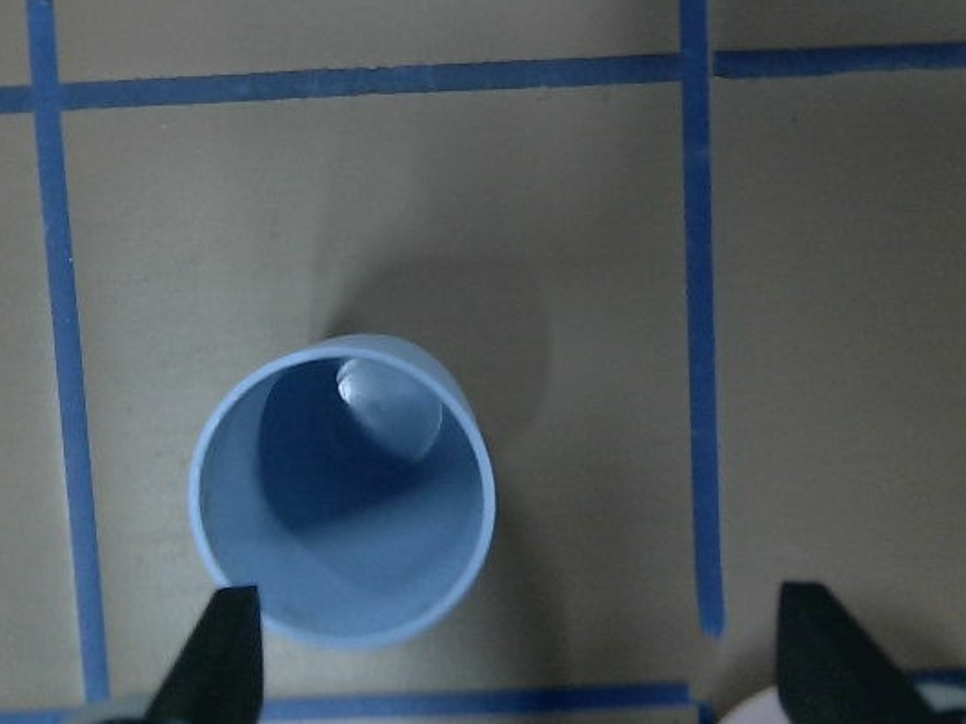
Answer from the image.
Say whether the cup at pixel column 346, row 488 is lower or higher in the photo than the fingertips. higher
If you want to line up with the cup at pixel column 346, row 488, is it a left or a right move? left
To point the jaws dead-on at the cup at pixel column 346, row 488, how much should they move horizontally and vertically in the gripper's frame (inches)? left: 2.1 in, then down: 1.2 in
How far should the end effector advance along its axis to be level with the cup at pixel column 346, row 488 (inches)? 5.6 in
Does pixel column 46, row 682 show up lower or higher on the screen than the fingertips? lower
